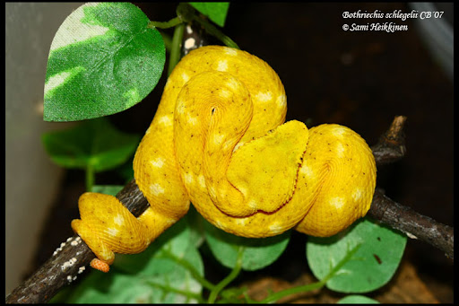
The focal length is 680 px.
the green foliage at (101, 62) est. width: 1.9 inches.
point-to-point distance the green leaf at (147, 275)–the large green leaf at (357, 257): 3.4 inches.
